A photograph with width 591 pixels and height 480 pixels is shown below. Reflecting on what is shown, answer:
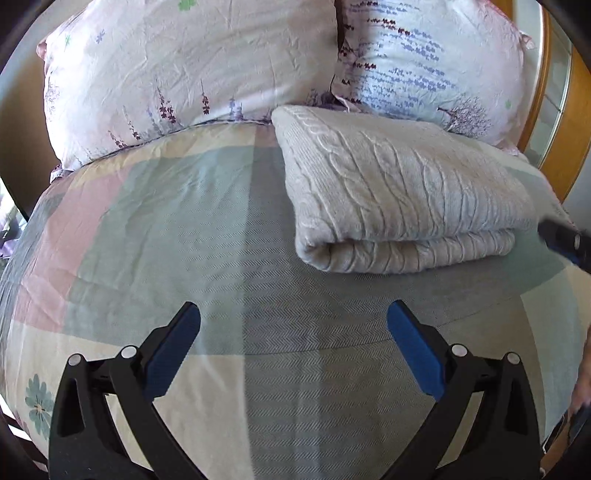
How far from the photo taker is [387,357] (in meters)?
0.11

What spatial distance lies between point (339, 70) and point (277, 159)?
0.21m

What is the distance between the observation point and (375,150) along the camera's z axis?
0.12 m

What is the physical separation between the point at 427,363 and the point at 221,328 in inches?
4.06

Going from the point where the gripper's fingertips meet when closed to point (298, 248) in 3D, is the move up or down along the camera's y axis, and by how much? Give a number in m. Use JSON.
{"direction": "up", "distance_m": 0.032}

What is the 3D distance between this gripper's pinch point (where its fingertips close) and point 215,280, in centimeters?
5.1

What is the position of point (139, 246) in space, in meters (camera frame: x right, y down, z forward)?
(-0.123, 0.004, 0.148)

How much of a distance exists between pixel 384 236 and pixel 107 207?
0.855 feet

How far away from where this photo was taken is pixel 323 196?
11.4 cm

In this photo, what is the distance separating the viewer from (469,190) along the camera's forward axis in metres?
0.12

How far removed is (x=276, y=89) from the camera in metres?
0.25

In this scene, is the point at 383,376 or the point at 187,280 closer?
the point at 383,376

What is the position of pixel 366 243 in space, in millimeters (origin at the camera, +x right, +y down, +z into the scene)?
(42, 1, 127)

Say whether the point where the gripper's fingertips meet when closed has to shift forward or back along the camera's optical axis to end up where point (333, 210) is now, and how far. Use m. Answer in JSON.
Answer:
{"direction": "back", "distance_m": 0.020}

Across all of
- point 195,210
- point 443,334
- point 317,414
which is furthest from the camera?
point 195,210

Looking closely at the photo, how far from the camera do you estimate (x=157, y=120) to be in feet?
0.79

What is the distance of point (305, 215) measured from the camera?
0.379 feet

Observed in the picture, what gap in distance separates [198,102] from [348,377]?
13.07 inches

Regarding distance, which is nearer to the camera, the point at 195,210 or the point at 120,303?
the point at 120,303

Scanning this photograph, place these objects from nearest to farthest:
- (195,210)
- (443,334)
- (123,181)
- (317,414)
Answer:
(317,414) < (443,334) < (195,210) < (123,181)

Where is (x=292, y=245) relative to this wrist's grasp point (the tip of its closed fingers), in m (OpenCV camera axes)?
(-0.002, -0.033, 0.023)

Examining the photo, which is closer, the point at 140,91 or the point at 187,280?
the point at 187,280

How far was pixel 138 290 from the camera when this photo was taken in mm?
124

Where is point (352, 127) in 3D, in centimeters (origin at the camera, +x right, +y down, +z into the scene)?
(3.9, -7.7, 13.5)

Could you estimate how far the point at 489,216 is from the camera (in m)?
0.12

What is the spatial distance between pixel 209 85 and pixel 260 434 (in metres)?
0.34

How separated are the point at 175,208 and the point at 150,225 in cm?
2.7
